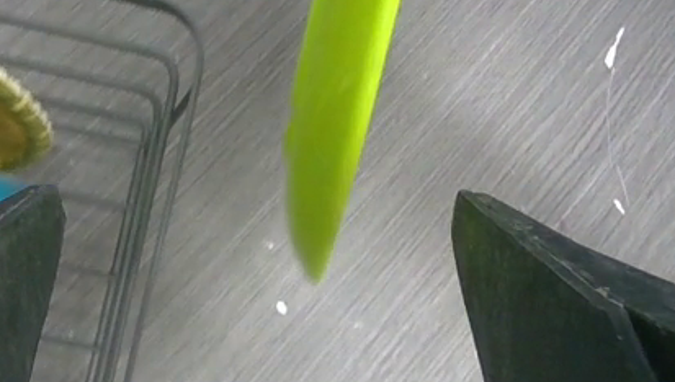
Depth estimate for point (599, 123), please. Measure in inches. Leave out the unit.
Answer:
15.5
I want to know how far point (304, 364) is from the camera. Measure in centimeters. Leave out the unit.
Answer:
33.7
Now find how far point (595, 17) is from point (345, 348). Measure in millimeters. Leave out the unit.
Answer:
232
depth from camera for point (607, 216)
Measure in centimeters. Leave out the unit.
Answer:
38.6
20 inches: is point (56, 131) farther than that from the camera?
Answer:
No
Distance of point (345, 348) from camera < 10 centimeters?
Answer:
No
